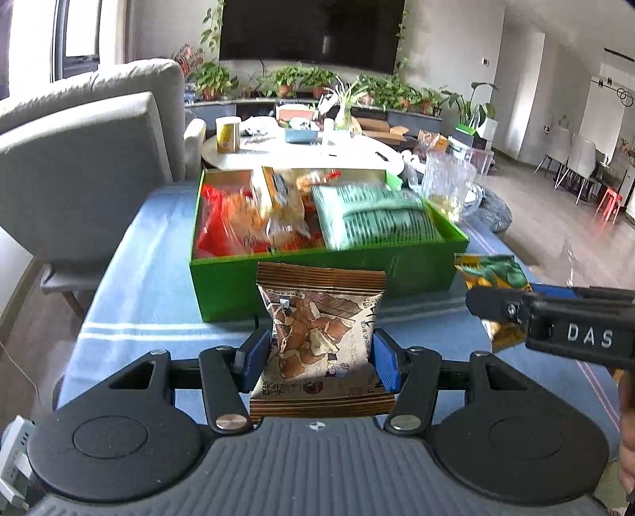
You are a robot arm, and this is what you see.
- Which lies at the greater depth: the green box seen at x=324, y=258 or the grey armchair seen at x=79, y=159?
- Probably the grey armchair.
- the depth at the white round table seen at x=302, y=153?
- It's roughly 96.8 cm from the lens.
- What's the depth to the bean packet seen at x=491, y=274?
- It's 16.5 cm away.
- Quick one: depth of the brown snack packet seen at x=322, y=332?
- About 13.3 cm from the camera.
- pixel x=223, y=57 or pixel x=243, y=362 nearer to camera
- Pixel x=243, y=362 is closer to the camera.
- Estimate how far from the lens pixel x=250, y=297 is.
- Estimated at 25.6 cm.
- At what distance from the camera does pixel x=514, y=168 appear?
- Roughly 320.8 cm from the viewpoint.
